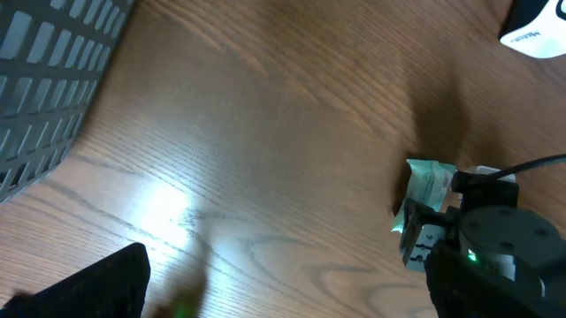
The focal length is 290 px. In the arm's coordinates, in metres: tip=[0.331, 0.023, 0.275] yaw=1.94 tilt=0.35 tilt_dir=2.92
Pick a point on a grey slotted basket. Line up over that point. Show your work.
Grey slotted basket: at (59, 34)
Going straight down, the gripper lands at: (240, 148)
Error right in the image ≈ -0.127 m
Error up in the image ≈ 0.098 m
Image right, in the arm's axes = (cos(yaw), sin(yaw)) = (cos(1.94), sin(1.94)) = (-0.361, 0.933)
Image up, in the arm's axes = (-sin(yaw), cos(yaw)) = (-0.933, -0.361)
Move = error right * image right + error up * image up = -0.127 * (-0.361, 0.933) + 0.098 * (-0.933, -0.361) = (-0.046, -0.154) m
New position = tip + move = (0.331, 0.023) + (-0.046, -0.154) = (0.285, -0.131) m
Distance to move = sqrt((-0.046)^2 + (-0.154)^2) = 0.161 m
Lined up before the move (within 0.02 m)? 0.161 >= 0.02, so no
